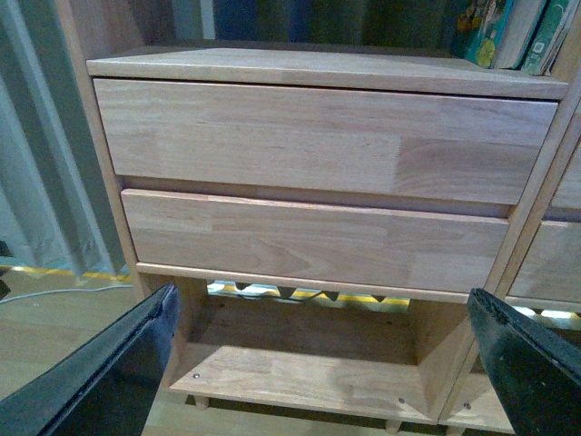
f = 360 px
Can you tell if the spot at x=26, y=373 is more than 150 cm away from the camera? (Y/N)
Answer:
N
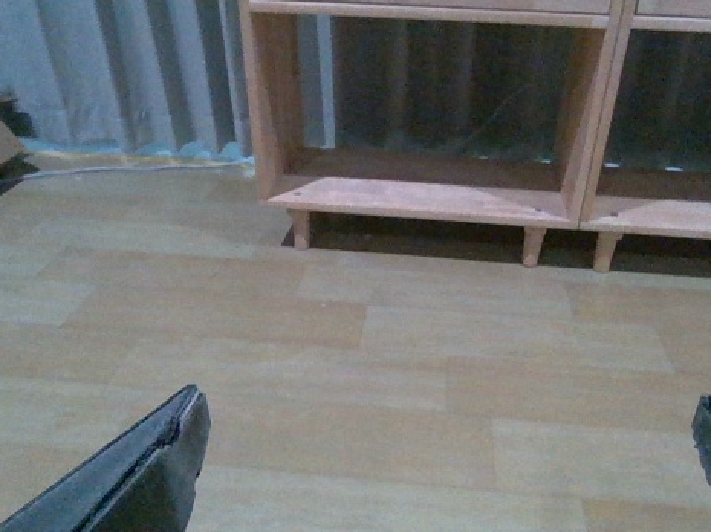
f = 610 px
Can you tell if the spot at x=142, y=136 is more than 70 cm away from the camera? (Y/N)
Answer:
Y
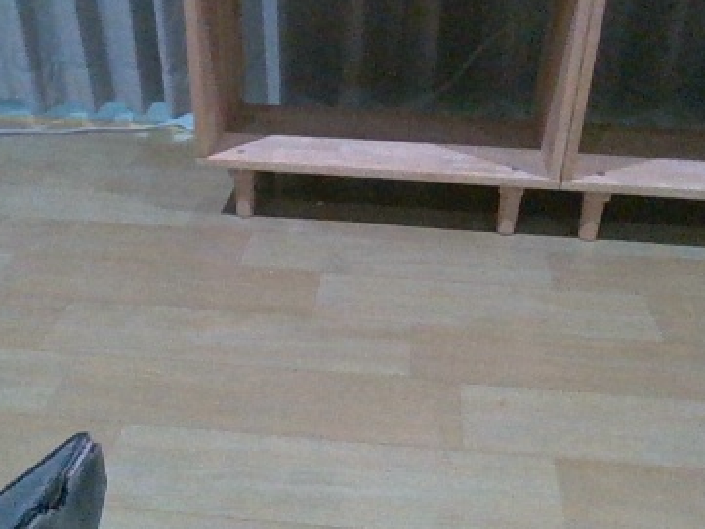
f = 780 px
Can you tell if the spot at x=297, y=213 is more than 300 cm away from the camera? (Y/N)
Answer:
N
